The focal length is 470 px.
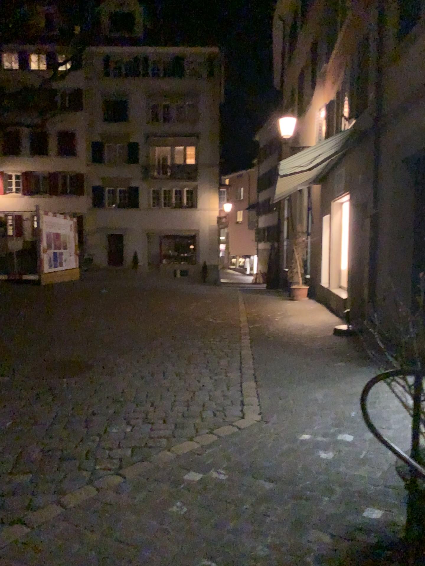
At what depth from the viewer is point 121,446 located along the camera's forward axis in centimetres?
331

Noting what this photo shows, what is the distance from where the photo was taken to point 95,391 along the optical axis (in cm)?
443

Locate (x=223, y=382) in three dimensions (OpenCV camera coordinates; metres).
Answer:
(0.12, 1.07, 4.72)

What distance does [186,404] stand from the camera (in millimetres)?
4113

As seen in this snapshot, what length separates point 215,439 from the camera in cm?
339

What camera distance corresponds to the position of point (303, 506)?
2.52m

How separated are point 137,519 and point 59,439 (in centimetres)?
124

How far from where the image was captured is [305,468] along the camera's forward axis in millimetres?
2914

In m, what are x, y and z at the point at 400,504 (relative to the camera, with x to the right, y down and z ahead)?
(1.00, 1.20, 2.47)

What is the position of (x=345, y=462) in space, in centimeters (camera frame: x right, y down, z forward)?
(85, 118, 297)

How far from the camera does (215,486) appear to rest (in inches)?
108

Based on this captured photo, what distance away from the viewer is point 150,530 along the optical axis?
235cm

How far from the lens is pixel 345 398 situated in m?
4.13

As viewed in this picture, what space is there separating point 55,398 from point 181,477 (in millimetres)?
1888
